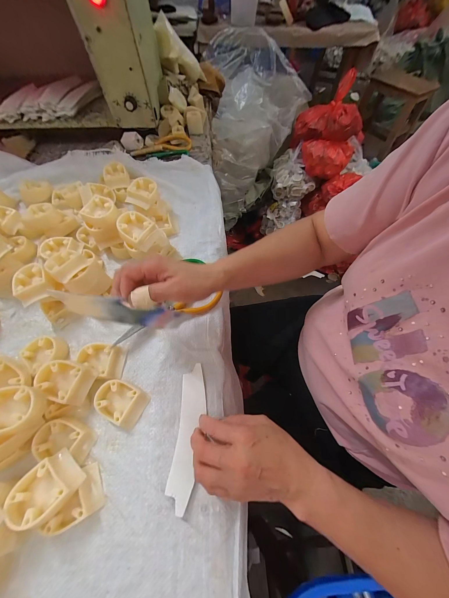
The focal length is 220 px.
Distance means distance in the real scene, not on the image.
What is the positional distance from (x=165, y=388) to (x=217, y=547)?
0.173 m

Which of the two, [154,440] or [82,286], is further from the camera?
[82,286]

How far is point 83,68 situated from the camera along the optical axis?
695 mm

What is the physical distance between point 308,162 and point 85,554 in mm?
1326

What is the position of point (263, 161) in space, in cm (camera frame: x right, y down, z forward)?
(18.9, -66.7, 108.8)

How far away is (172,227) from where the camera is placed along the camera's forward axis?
1.432 feet

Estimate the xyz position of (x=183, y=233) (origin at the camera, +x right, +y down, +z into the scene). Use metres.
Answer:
(-0.082, -0.131, 0.446)

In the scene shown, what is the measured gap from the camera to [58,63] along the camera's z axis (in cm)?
69.0

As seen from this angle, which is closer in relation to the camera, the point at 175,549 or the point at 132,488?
the point at 175,549

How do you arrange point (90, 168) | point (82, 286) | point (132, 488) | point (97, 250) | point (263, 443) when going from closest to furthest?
point (263, 443) → point (132, 488) → point (82, 286) → point (97, 250) → point (90, 168)

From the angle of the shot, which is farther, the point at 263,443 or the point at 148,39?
the point at 148,39

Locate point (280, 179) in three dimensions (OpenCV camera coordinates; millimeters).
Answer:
(275, -591, 1109)

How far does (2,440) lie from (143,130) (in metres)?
0.661

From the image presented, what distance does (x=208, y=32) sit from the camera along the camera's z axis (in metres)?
1.055

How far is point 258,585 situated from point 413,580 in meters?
0.930

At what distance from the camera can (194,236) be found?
439 mm

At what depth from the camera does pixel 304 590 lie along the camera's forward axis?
286mm

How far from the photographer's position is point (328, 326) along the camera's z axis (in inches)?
12.47

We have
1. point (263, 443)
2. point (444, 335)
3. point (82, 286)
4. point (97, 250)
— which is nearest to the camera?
point (444, 335)

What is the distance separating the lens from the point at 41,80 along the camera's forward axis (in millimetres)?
755

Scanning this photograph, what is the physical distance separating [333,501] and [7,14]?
45.65 inches

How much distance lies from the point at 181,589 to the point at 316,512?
15.2 cm

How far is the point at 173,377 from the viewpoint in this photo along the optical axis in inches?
12.38
